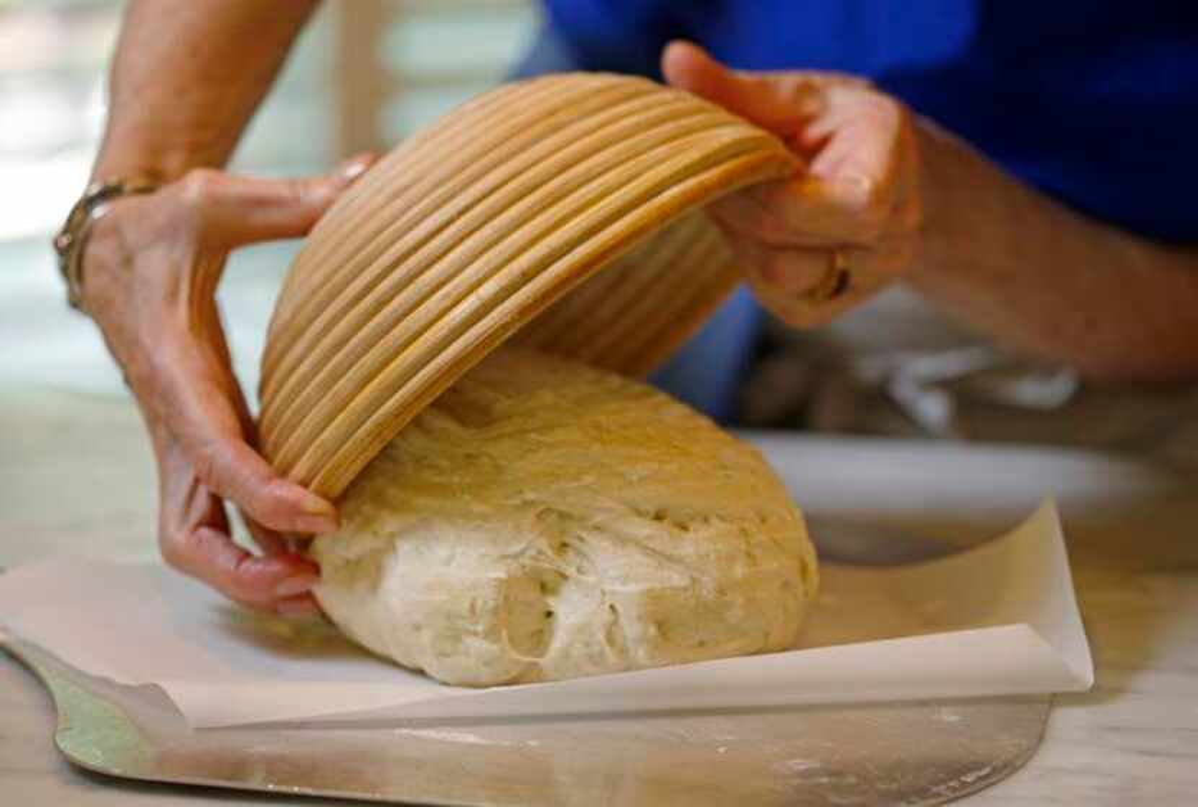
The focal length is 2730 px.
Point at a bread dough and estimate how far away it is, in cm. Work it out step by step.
Pixel: (563, 534)
Opposite edges: (321, 539), (806, 534)
Span in pixels = √((806 − 321)² + (539 − 534)²) = 485 px
Real span ≈ 19.1 cm
Depth = focal length × real span / span in pixels = 2730 × 19.1 / 485 = 107.5 cm
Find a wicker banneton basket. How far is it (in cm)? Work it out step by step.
Pixel: (503, 256)
Opposite edges: (260, 390), (745, 121)
Span in pixels = √((745 − 260)² + (390 − 121)²) = 555 px
Real span ≈ 21.4 cm
Depth = focal length × real span / span in pixels = 2730 × 21.4 / 555 = 105.3 cm
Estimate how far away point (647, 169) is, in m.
1.035
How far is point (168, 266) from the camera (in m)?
1.136
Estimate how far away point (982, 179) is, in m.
1.373
